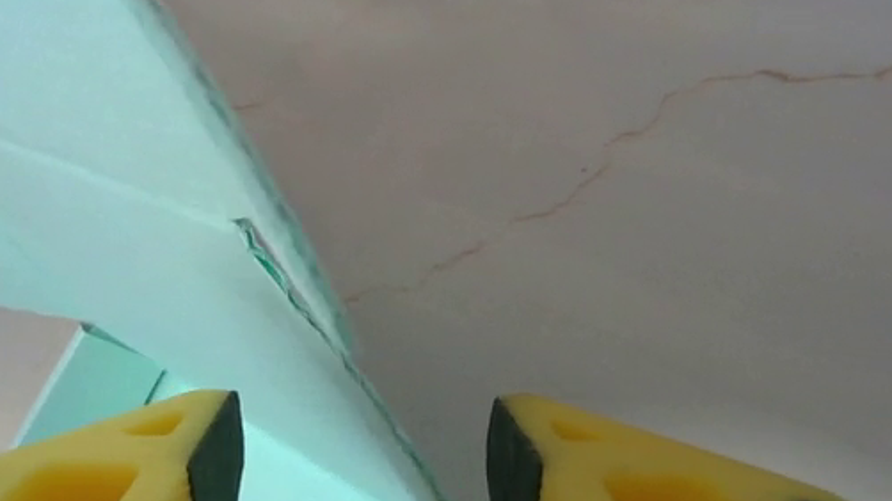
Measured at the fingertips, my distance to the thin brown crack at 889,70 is 6.5 inches.
